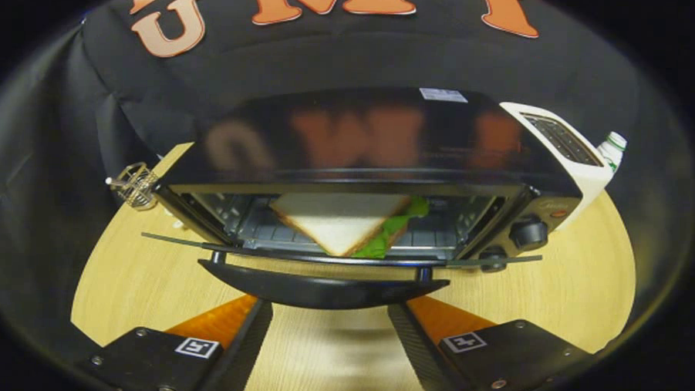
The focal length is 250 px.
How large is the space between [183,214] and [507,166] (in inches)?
12.86

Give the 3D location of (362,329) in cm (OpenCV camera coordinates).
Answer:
(2.0, 18.0, 25.8)

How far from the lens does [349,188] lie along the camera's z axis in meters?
0.190

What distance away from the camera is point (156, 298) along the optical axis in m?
0.312

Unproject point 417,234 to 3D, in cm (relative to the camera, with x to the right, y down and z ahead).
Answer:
(8.7, 5.5, 30.1)

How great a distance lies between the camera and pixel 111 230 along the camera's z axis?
45.8cm

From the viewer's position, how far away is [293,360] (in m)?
0.237

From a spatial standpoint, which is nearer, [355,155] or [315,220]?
[355,155]

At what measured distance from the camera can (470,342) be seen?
7.1 centimetres

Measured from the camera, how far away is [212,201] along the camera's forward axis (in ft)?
0.880

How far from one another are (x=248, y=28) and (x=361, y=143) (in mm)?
557

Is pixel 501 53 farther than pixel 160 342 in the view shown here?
Yes

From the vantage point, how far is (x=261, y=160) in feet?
0.712

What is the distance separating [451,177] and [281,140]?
0.539ft

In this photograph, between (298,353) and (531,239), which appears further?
(298,353)

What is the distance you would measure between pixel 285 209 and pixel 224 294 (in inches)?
7.13

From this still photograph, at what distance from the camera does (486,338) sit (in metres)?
0.072
